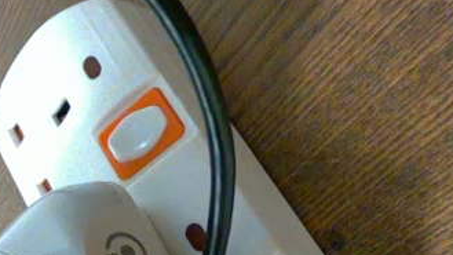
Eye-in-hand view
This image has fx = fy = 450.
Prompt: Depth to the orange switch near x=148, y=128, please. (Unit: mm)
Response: 112

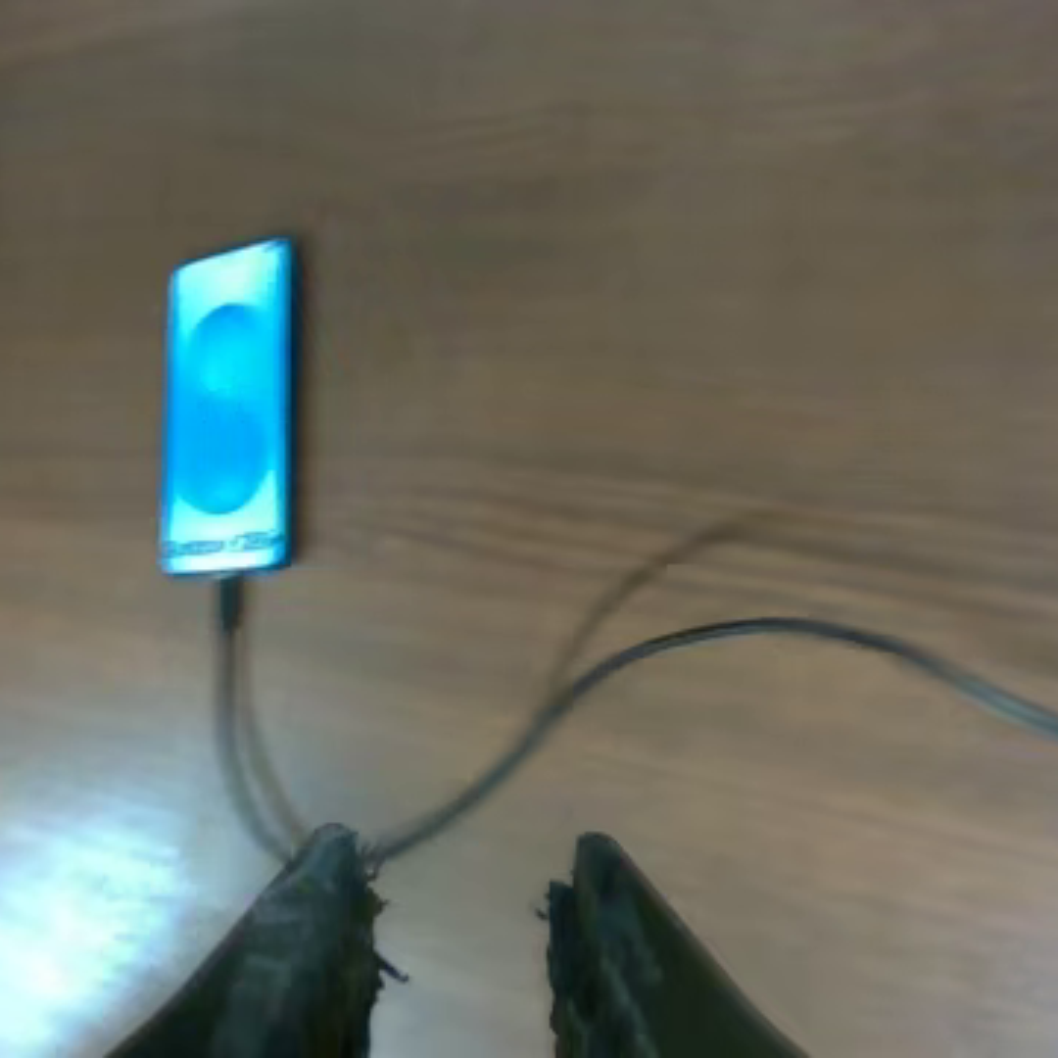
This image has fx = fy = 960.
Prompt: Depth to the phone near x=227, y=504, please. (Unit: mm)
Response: 449

